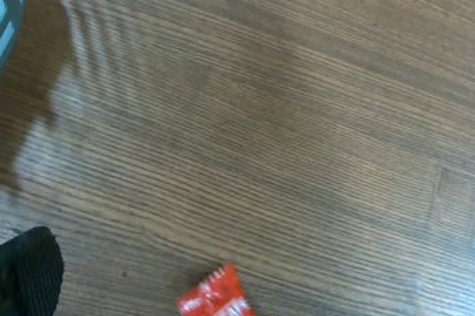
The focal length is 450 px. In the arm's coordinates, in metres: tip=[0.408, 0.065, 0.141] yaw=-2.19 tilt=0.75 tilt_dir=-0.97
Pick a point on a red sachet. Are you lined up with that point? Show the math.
Red sachet: pixel (215, 309)
Spot straight below the gripper: (194, 220)
Error right in the image ≈ 0.012 m
Error up in the image ≈ -0.044 m
Image right, in the arm's axes = (cos(yaw), sin(yaw)) = (cos(-2.19), sin(-2.19)) = (-0.580, -0.814)
Image up, in the arm's axes = (-sin(yaw), cos(yaw)) = (0.814, -0.580)
Move = error right * image right + error up * image up = 0.012 * (-0.580, -0.814) + (-0.044) * (0.814, -0.580) = (-0.043, 0.016) m
Target = tip + move = (0.408, 0.065) + (-0.043, 0.016) = (0.365, 0.081) m
Distance to move = sqrt((-0.043)^2 + 0.016^2) = 0.046 m
Lined up (within 0.02 m)? 0.046 >= 0.02, so no
